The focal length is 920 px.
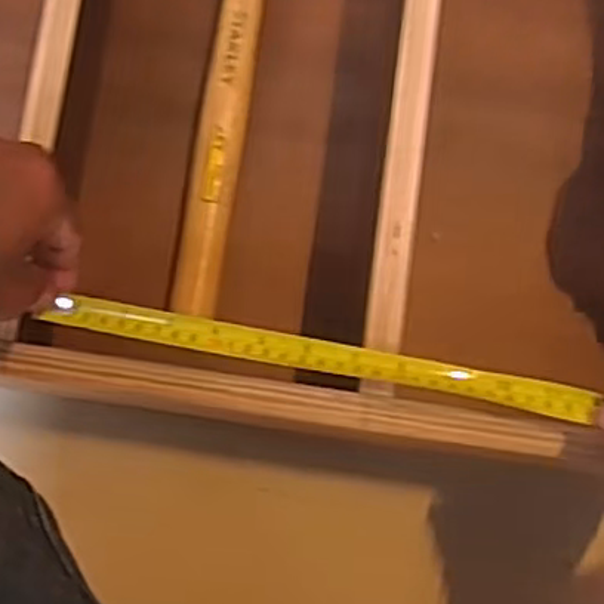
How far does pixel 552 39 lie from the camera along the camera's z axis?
2.250ft

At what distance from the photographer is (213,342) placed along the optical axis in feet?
1.627

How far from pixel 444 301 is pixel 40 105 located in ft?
0.988

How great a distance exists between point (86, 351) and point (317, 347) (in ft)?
0.415

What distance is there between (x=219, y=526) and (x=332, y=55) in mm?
348

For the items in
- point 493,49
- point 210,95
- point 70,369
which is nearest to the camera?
point 70,369

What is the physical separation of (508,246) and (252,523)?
263mm

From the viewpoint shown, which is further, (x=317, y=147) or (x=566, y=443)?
(x=317, y=147)

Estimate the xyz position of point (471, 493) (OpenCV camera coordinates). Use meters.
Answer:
(0.114, 0.131, 0.642)

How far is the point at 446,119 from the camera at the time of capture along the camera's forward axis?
0.682 m

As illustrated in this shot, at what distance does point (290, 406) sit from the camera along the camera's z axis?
1.669ft

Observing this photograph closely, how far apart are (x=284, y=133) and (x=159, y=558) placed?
315mm

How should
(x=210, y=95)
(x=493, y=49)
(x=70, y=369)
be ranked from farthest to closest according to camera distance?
1. (x=493, y=49)
2. (x=210, y=95)
3. (x=70, y=369)

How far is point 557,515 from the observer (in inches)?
25.29

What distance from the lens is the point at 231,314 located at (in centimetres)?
64.2

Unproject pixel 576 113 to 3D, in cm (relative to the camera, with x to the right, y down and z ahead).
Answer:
(19.2, -13.3, 68.1)

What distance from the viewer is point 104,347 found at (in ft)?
1.628

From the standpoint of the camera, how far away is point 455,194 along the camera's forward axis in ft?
2.165

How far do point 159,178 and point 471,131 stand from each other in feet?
0.740

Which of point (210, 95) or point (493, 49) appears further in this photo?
point (493, 49)

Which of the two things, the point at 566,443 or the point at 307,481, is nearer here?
the point at 566,443

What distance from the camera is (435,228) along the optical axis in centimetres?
65.5

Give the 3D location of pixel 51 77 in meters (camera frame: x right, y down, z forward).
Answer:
(-0.145, -0.129, 0.518)
